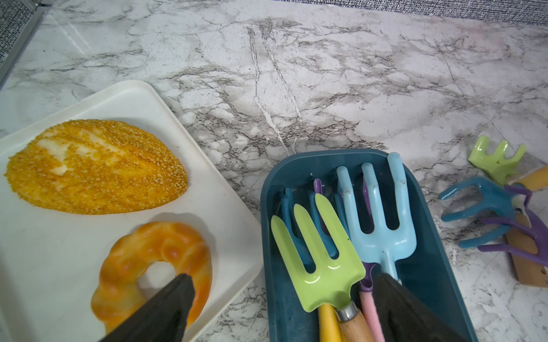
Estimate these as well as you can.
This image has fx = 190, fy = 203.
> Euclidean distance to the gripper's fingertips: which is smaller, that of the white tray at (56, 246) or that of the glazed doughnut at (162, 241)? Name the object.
The glazed doughnut.
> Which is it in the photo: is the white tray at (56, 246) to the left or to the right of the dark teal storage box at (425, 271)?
Left.
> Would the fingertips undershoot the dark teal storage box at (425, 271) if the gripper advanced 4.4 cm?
Yep.
